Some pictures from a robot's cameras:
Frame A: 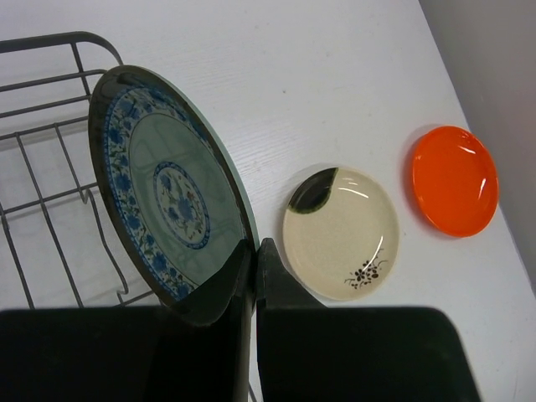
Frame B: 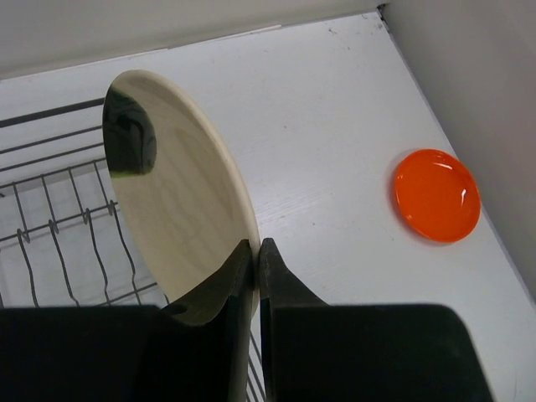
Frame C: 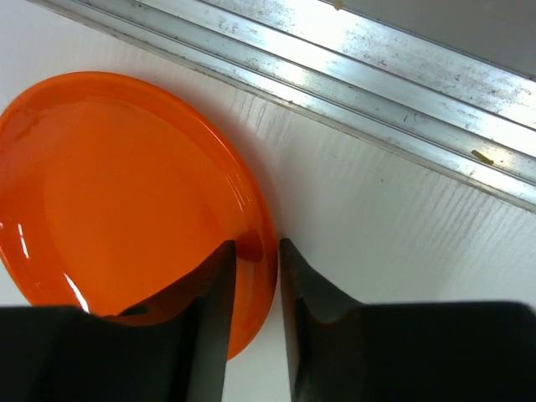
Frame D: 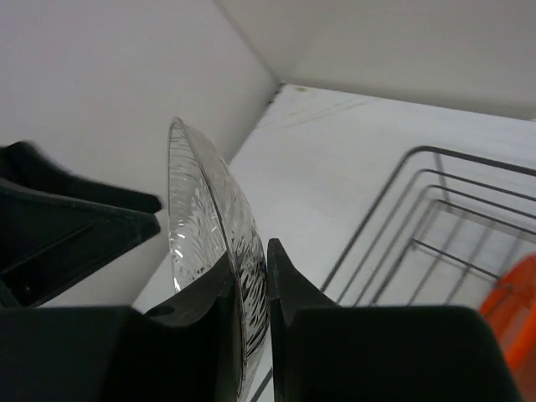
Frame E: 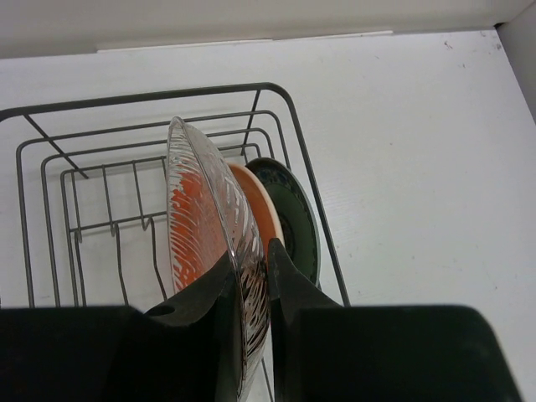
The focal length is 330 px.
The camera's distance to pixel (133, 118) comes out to 0.385 m.
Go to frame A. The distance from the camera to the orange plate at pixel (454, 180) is 0.451 m.
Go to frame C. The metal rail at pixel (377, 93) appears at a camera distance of 0.127 m.
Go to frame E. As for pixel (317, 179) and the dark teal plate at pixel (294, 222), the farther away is pixel (317, 179).
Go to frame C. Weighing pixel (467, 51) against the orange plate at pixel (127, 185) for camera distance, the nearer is pixel (467, 51).
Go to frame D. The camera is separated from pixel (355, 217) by 0.501 m.
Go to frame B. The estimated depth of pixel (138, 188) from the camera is 0.211 m.
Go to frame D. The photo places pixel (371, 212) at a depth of 0.486 m.
